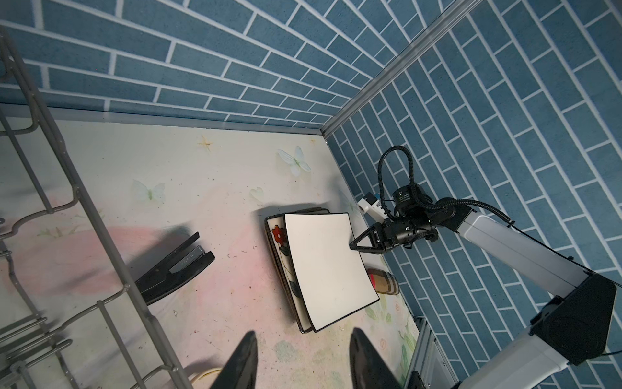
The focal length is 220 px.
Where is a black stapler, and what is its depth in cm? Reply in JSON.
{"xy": [176, 269], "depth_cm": 28.9}
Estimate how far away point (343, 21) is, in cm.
42.0
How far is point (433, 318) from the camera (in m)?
0.742
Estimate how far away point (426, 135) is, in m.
0.651
